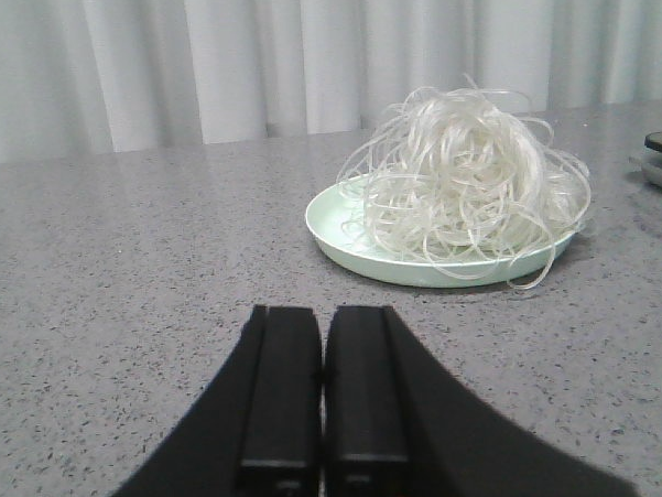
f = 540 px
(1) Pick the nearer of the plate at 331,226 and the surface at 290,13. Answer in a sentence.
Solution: Between the surface at 290,13 and the plate at 331,226, the nearer to the camera turns out to be the plate at 331,226.
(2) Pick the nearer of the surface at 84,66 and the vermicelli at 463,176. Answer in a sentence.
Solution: Between the vermicelli at 463,176 and the surface at 84,66, the nearer to the camera turns out to be the vermicelli at 463,176.
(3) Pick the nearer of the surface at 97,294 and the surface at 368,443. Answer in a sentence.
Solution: Between the surface at 368,443 and the surface at 97,294, the nearer to the camera turns out to be the surface at 368,443.
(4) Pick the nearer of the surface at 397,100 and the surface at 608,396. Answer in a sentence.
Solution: Between the surface at 608,396 and the surface at 397,100, the nearer to the camera turns out to be the surface at 608,396.
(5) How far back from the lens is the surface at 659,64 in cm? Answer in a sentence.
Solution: From the viewpoint of this photo, the surface at 659,64 is 73.5 cm away.
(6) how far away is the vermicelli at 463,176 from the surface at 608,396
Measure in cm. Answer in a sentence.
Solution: Measured in 3D, the distance from the surface at 608,396 to the vermicelli at 463,176 is 14.2 cm.
